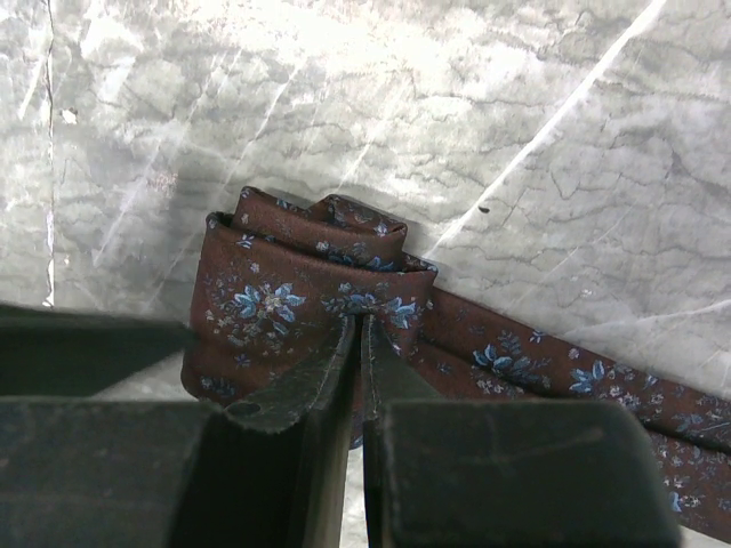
Distance from the fingertips to the fabric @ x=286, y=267: 1.2 inches.
